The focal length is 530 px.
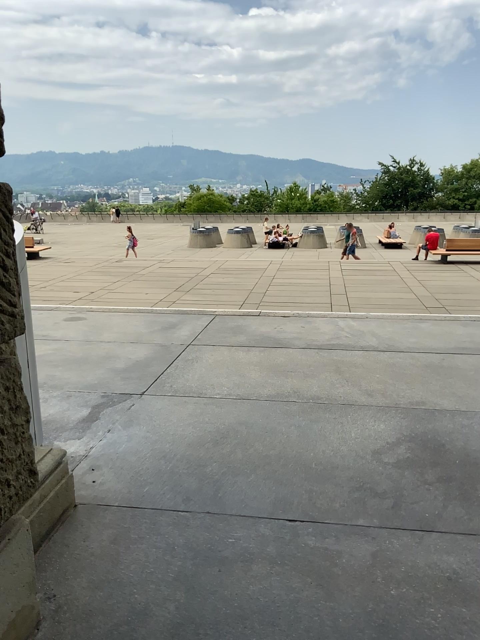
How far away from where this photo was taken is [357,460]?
285 cm

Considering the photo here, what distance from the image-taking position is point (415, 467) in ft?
9.06

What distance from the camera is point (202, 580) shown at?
1967mm

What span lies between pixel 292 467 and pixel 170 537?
0.81 metres

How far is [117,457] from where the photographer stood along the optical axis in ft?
9.48

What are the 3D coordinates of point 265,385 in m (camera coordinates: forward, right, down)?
(4.03, 0.18, 0.51)

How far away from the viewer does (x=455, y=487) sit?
2.58 m

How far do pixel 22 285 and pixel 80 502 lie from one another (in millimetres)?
1279

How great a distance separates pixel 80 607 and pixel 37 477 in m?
0.47

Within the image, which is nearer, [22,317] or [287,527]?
[22,317]

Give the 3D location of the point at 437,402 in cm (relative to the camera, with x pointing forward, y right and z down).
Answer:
(364, 134, 58)

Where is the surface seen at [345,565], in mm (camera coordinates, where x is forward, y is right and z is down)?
(2045, 399, 948)

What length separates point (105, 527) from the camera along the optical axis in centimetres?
229

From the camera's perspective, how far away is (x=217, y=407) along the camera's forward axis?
142 inches

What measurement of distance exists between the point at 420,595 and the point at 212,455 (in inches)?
52.1

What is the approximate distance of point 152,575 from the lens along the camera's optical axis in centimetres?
200

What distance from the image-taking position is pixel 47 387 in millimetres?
3947

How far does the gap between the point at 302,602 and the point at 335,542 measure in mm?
371

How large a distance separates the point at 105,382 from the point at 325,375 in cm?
171
